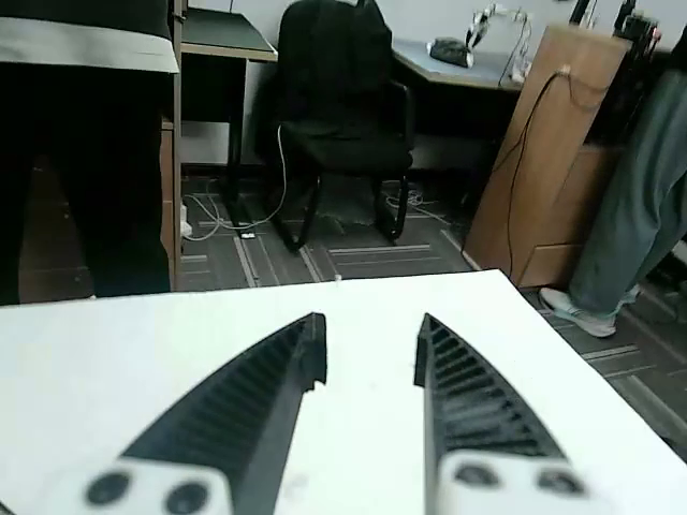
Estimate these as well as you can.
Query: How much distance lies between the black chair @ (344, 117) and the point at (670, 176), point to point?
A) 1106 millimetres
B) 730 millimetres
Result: A)
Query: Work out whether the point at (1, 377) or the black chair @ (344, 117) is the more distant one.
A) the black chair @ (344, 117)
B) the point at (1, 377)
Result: A)
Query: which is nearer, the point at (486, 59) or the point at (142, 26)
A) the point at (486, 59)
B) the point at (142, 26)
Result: B)
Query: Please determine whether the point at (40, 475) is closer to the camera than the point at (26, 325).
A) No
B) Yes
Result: B)
